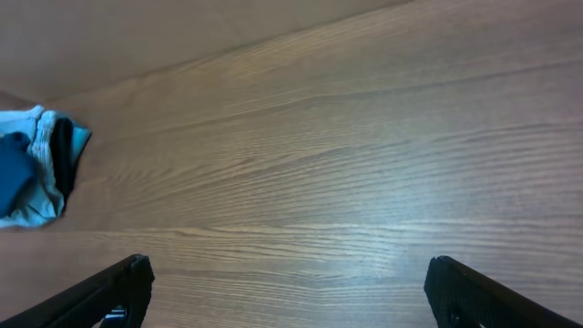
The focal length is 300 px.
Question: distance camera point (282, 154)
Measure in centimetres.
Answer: 51.4 centimetres.

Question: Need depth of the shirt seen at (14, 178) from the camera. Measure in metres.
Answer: 0.577 metres.

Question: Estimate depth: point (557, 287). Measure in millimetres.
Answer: 331 millimetres.

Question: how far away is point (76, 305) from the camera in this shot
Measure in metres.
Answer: 0.063 metres.

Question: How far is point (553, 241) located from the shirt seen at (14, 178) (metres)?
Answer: 0.886 metres.

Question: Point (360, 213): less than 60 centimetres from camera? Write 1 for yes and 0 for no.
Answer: 1

